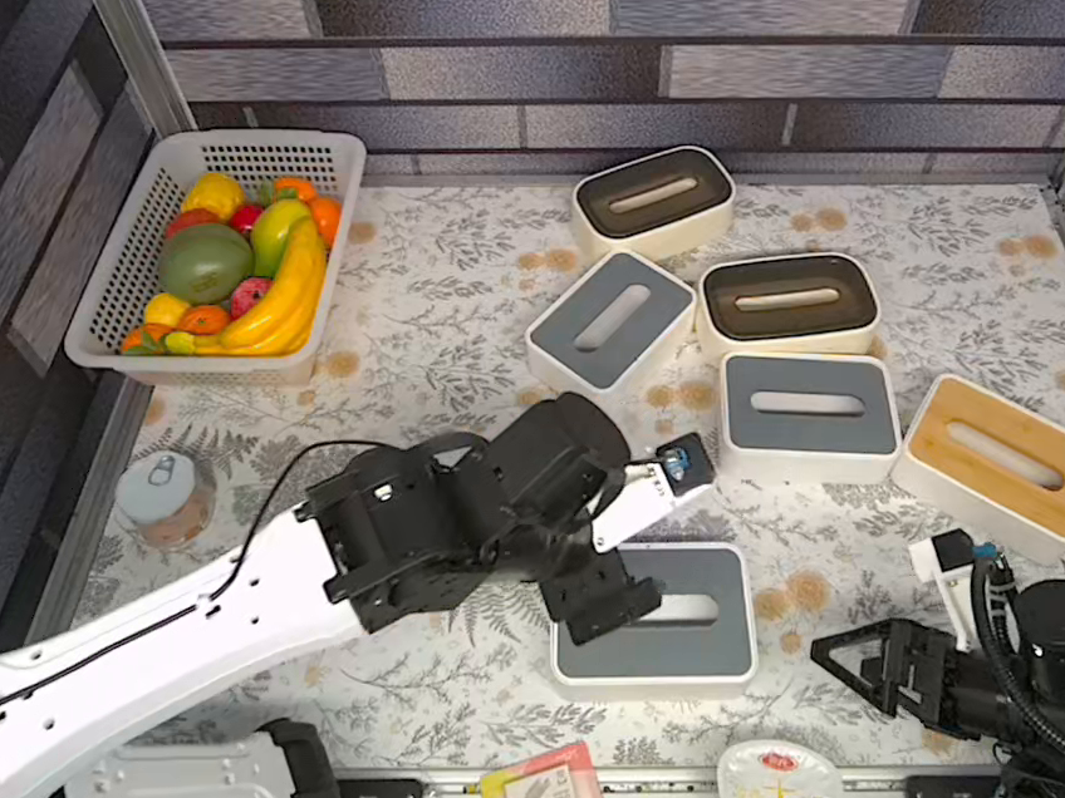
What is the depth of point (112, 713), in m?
0.406
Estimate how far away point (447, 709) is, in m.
0.818
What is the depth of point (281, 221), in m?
1.073
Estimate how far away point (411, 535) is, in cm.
46.4
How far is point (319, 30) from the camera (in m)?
1.098
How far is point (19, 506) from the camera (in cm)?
88.6
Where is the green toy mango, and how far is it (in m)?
(205, 262), 1.030 m
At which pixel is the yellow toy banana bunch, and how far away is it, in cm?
(278, 325), 97.9 cm
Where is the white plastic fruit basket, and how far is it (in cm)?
(217, 260), 104.1 cm
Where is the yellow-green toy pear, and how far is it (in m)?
(274, 221), 1.077 m
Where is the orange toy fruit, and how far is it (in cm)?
(324, 211), 111.7 cm
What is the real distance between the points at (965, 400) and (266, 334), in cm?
74.4
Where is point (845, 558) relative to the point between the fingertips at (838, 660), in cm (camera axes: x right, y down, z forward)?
5.1, -3.2, 16.0
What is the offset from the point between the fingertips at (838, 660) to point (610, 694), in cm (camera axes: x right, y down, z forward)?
-18.5, 6.2, 7.3
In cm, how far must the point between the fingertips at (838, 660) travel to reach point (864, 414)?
28.3
